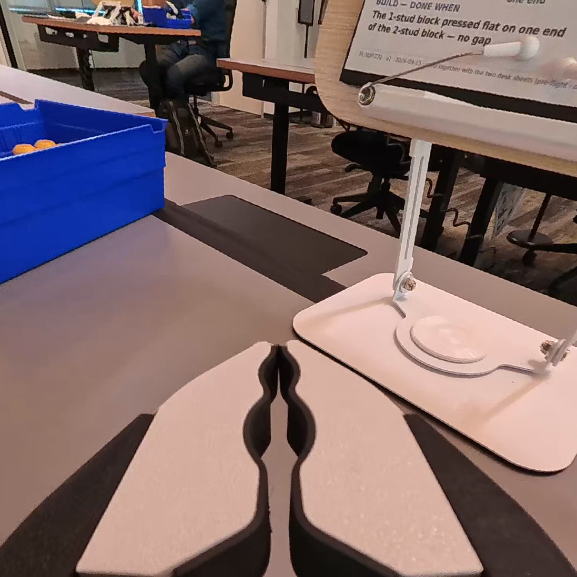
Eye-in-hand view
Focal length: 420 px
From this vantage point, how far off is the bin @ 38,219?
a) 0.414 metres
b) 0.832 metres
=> a) 0.414 metres
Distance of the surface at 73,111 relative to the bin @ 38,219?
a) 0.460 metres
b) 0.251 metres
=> b) 0.251 metres
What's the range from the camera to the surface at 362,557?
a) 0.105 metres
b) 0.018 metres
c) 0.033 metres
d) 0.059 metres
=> d) 0.059 metres
